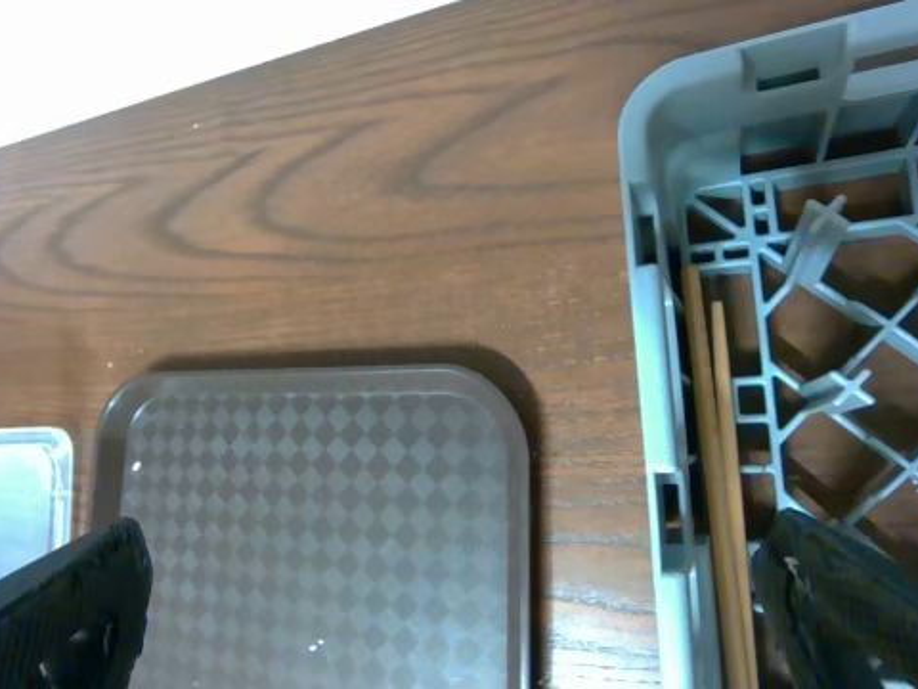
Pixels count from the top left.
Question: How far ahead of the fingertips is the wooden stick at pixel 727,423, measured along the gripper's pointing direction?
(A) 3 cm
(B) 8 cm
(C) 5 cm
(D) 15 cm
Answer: (D)

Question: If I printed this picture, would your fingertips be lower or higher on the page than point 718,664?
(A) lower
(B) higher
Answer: (B)

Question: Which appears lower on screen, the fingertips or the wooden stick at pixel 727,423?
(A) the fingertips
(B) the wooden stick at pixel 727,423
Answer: (A)

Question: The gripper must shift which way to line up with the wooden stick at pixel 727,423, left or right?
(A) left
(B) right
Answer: (B)

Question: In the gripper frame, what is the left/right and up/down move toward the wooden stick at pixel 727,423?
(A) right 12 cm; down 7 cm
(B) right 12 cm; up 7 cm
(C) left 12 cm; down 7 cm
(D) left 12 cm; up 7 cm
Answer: (A)

